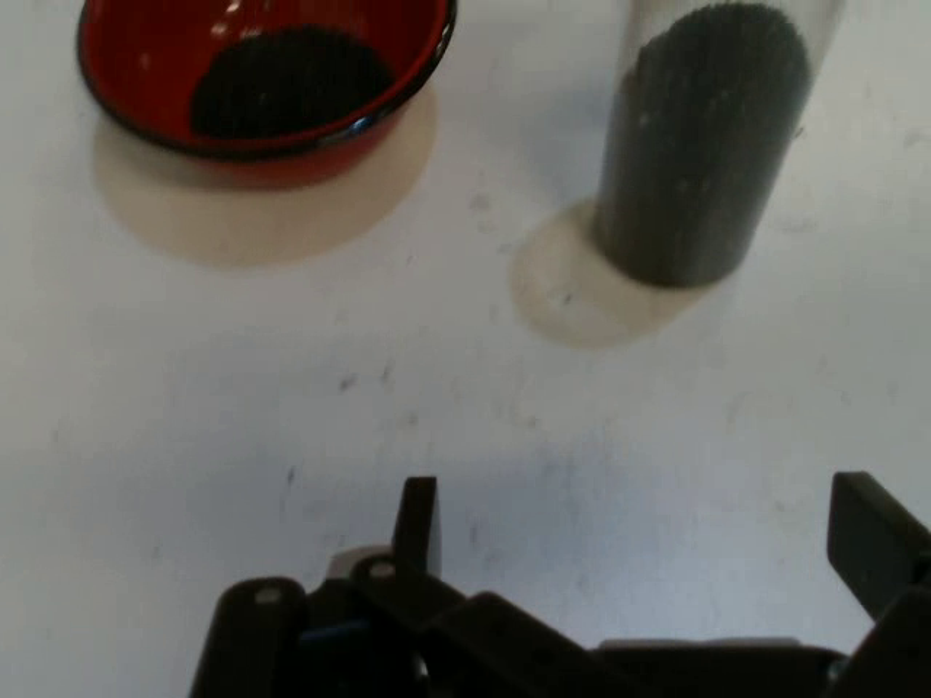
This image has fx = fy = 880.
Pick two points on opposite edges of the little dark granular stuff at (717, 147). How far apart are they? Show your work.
Real size ~ 6.0 cm
Edges: (615, 111), (778, 169)
Apparent size = sqrt((778 - 615)**2 + (169 - 111)**2) = 173 px
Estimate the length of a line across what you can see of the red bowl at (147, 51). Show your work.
Real size ~ 12.5 cm
Edges: (92, 93), (415, 93)
Apparent size = 415 - 92 = 323 px
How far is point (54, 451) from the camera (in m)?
0.339
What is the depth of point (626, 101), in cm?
29.8
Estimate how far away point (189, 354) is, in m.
0.357
